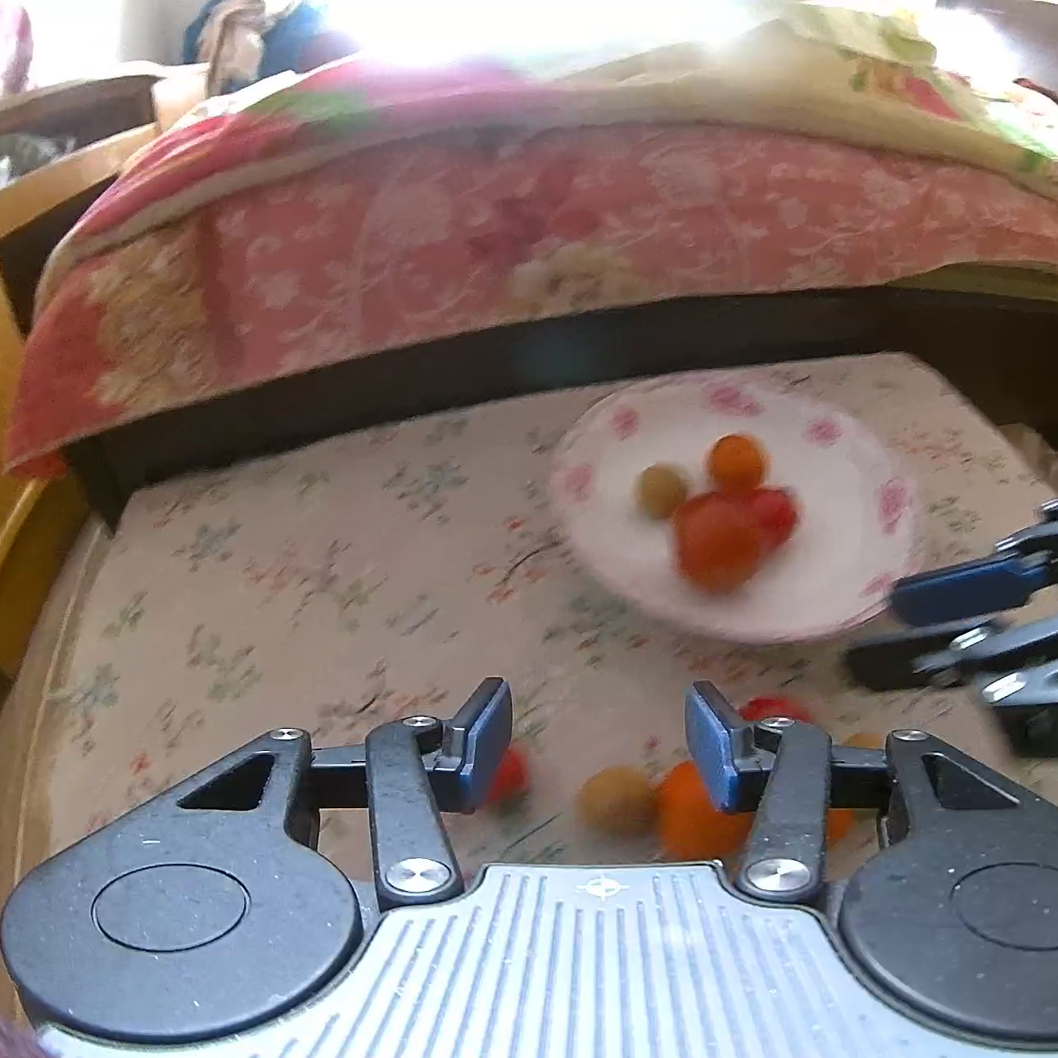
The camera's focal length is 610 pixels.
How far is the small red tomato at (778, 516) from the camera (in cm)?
27.8
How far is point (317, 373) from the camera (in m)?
0.325
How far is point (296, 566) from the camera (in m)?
0.285
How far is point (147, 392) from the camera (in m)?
0.281
